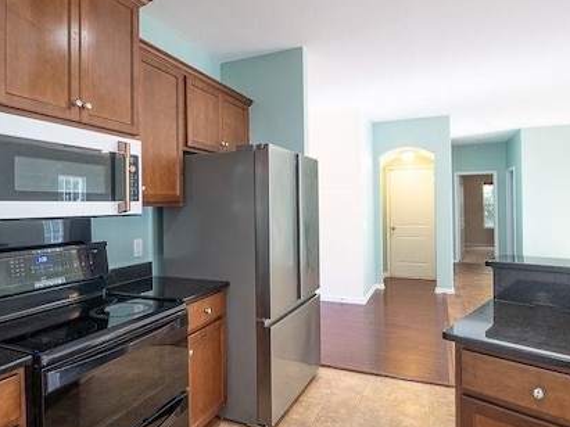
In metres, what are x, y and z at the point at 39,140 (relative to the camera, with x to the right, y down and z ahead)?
(-0.96, -0.29, 1.49)

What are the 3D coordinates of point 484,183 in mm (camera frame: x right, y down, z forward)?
(5826, -884, 11171)

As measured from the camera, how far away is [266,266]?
2293 mm

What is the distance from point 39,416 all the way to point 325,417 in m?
1.76

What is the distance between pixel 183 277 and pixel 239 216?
0.58 metres

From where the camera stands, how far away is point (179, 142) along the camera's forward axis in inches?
96.6

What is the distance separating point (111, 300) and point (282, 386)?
1.19m

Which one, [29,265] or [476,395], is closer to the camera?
[476,395]

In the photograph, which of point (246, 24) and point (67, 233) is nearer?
point (67, 233)

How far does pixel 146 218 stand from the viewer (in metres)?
2.57

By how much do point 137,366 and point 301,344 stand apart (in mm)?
1359

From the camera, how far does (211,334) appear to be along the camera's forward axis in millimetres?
2290

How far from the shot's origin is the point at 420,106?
5.08 meters

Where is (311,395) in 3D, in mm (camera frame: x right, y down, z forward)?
(190, 1306, 2798)

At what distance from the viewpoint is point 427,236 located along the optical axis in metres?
6.85

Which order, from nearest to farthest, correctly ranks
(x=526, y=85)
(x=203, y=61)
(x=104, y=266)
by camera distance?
1. (x=104, y=266)
2. (x=203, y=61)
3. (x=526, y=85)

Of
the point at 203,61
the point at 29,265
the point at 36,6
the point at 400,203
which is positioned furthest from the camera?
the point at 400,203

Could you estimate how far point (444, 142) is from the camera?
223 inches

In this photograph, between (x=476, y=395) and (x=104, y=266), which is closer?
(x=476, y=395)

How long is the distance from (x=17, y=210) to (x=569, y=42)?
3918 mm

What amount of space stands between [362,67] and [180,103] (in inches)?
75.1

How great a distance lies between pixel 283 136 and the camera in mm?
3167

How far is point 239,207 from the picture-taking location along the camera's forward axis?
7.66ft
